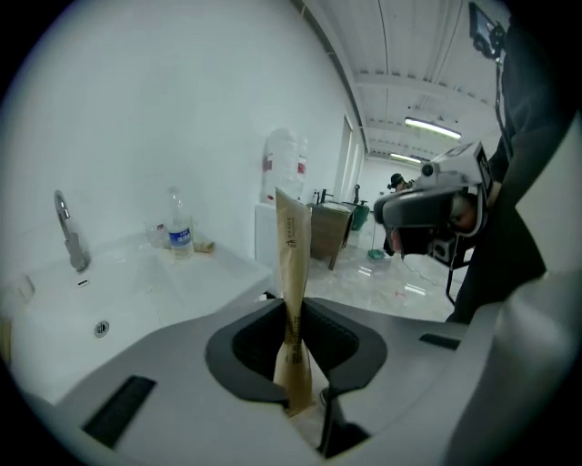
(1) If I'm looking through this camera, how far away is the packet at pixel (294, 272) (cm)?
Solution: about 10.1 cm
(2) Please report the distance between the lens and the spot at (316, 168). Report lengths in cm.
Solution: about 155.2 cm
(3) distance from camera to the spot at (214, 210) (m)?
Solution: about 0.674 m
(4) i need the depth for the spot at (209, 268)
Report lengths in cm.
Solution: about 37.4 cm
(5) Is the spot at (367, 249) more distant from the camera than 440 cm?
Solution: no
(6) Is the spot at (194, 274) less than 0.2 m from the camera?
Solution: no
